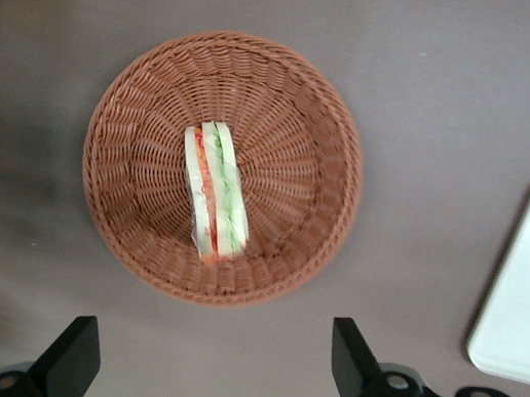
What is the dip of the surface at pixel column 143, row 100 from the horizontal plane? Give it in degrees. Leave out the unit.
59

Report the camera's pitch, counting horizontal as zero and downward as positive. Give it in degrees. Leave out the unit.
77

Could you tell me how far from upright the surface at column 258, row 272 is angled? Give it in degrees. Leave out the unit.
38

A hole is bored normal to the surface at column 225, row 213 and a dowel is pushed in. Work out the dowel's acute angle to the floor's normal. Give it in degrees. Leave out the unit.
37

